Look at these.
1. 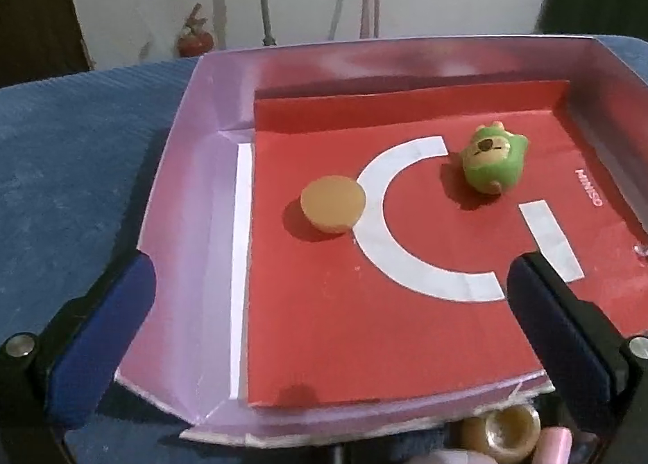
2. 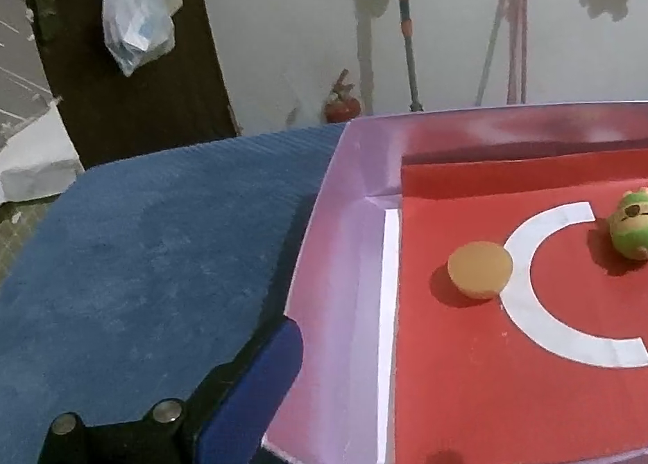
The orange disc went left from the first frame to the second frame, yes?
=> no
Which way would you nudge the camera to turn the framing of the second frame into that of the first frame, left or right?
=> right
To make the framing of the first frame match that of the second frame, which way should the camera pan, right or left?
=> left
